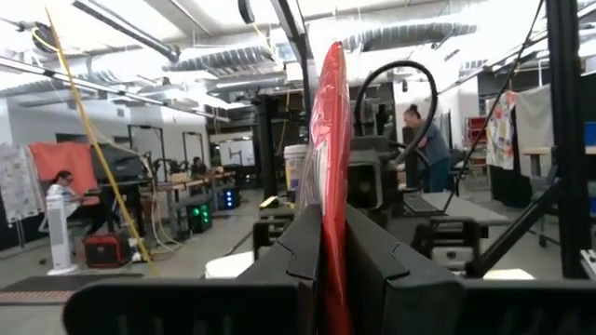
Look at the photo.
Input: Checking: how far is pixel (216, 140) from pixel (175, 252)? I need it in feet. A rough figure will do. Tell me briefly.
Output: That's roughly 8 ft.
